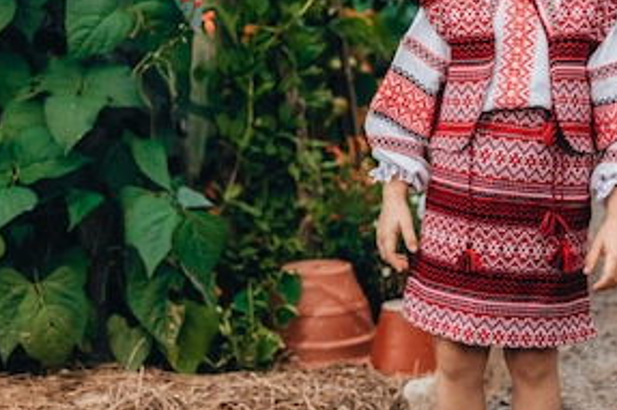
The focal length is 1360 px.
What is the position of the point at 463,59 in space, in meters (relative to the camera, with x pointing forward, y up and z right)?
(2.07, 0.22, 0.24)

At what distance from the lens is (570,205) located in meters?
2.06

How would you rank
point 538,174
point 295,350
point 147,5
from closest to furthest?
point 538,174 → point 147,5 → point 295,350

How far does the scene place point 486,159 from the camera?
2036mm

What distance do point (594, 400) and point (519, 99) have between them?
110 centimetres

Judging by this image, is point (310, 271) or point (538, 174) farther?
point (310, 271)

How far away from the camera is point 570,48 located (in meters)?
2.02

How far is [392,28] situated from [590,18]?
1.55 metres

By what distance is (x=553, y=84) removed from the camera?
202 centimetres

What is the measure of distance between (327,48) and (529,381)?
1426mm

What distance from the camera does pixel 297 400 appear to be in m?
2.64

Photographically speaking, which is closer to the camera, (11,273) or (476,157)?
(476,157)

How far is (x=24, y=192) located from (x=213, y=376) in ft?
1.91

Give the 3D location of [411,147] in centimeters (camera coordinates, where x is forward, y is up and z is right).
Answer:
(211, 9, 16)

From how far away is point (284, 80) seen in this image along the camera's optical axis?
3.04 metres

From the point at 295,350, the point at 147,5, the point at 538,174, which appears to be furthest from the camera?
the point at 295,350

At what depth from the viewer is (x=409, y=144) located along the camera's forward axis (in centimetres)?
211

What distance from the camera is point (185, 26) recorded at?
8.66 ft

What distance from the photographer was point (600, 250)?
2.01 m

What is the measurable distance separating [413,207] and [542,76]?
1232 mm

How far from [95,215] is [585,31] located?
116cm

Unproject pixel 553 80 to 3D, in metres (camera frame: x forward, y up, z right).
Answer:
(2.02, 0.18, 0.36)

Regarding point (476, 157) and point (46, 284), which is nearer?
point (476, 157)
